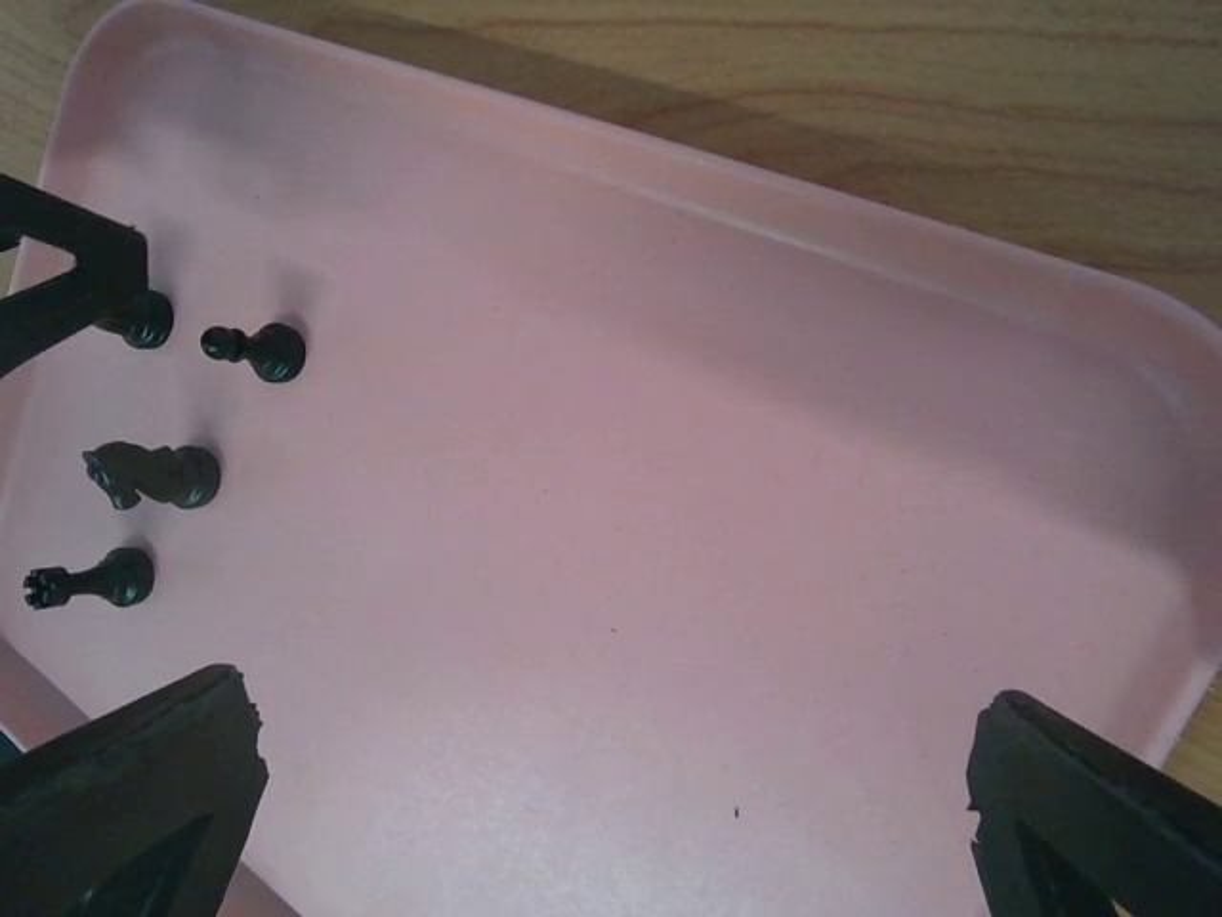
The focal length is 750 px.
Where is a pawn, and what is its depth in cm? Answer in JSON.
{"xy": [258, 348], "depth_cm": 18.7}
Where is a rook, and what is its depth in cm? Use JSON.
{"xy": [94, 579], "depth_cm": 20.7}
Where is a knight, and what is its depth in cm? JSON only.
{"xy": [155, 472], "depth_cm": 19.4}
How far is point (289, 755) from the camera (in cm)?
19.7
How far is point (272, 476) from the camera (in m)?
0.20
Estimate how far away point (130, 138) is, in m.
0.23
